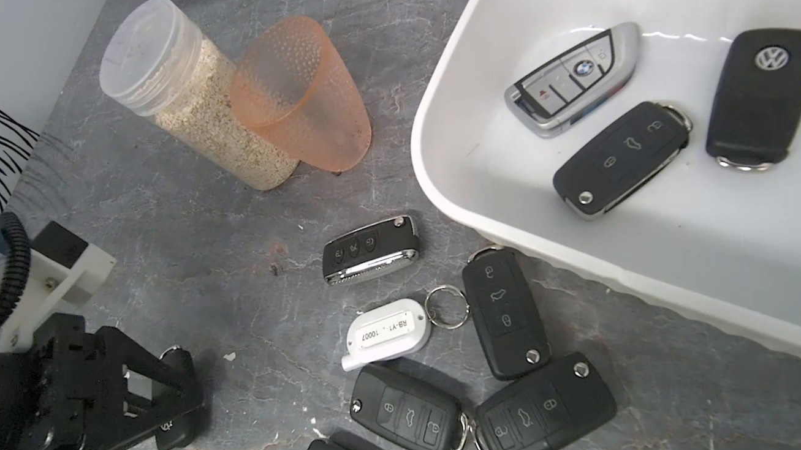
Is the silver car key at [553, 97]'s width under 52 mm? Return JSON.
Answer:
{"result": true}
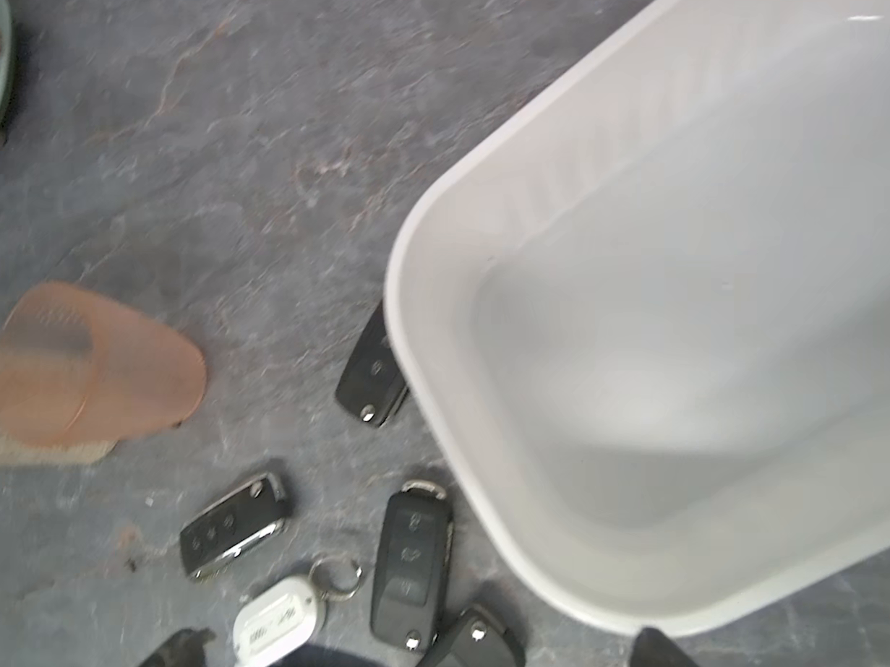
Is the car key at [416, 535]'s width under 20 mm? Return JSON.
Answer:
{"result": false}
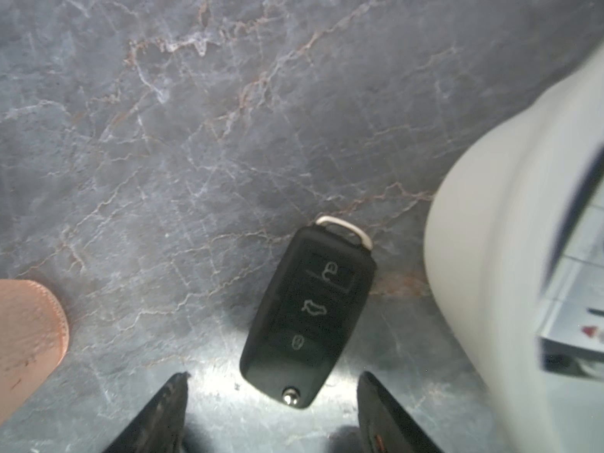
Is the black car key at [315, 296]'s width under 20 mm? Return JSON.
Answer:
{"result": false}
